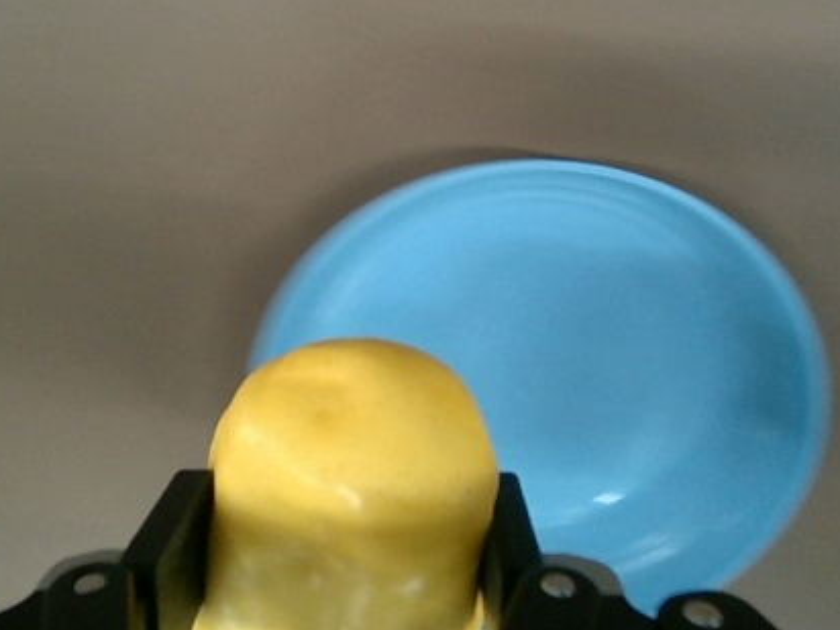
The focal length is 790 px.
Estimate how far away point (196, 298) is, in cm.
29.6
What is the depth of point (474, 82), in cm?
26.1
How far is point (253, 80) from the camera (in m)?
0.267
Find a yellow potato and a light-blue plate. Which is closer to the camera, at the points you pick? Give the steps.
Yellow potato: at (349, 518), depth: about 13.2 cm
Light-blue plate: at (620, 347), depth: about 28.3 cm
Compare the depths: 13.2 < 28.3
Answer: yellow potato
